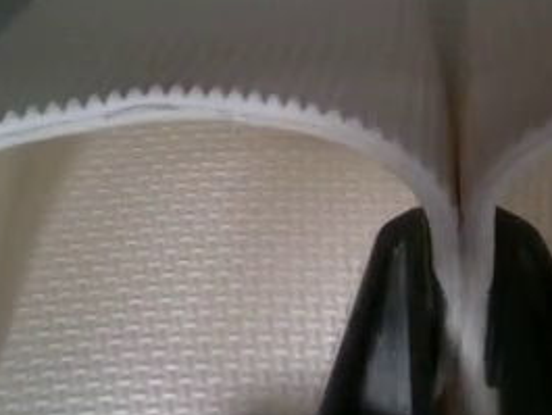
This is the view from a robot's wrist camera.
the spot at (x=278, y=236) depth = 14 centimeters.
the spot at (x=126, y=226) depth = 15 centimeters.
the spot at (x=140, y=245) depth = 15 centimeters.
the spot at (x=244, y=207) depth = 15 centimeters.
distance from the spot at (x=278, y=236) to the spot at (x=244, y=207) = 1 centimeter.
